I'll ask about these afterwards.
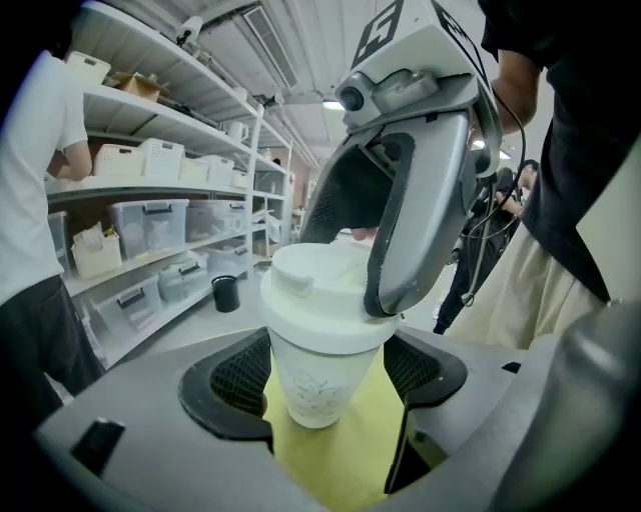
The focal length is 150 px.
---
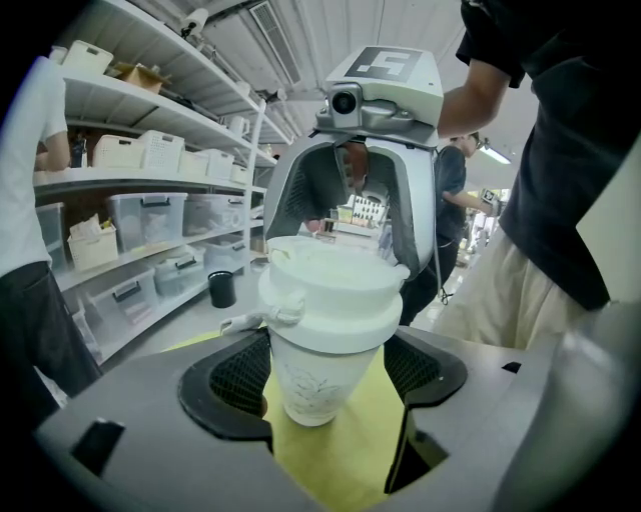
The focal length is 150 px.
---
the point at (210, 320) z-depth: 0.930 metres
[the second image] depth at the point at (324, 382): 0.068 metres
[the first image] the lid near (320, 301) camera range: 0.053 metres
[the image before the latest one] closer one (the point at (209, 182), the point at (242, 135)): the point at (209, 182)
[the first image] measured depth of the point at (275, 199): 2.354 metres
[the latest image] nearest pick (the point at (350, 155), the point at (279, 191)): the point at (279, 191)
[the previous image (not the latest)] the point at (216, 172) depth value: 0.947 metres
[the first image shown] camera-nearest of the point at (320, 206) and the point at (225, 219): the point at (320, 206)
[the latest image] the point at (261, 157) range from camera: 1.554 metres
